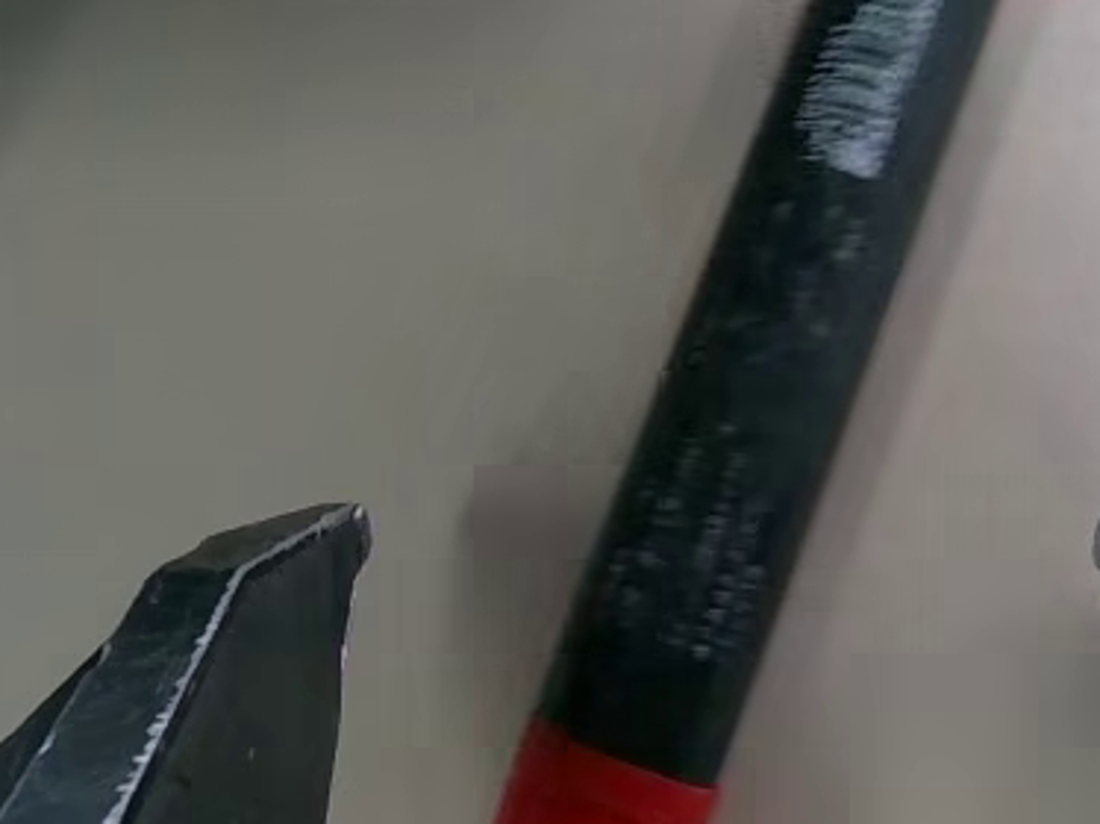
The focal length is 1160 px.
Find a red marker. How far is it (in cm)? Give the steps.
Position in the image: (748, 392)
Endpoints: (650, 408), (827, 472)
Apparent size = sqrt((827 - 650)^2 + (472 - 408)^2) = 188 px
Actual size ≈ 1.7 cm
Depth = focal length * actual size / apparent size = 1160 * 1.7 / 188 = 10.5 cm
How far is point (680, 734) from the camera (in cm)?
10.2
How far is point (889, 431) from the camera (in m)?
0.11
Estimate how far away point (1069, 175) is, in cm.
11.5
